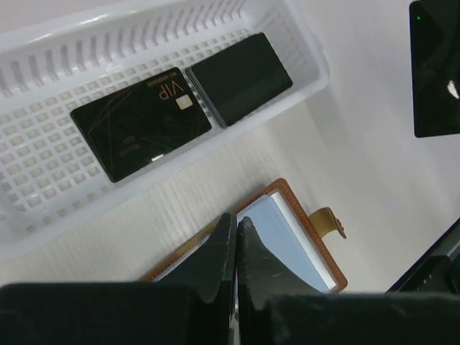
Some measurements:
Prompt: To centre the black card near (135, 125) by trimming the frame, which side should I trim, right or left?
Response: right

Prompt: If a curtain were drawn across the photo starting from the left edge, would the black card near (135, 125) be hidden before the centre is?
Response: yes

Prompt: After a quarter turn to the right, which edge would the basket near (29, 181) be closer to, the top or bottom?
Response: top

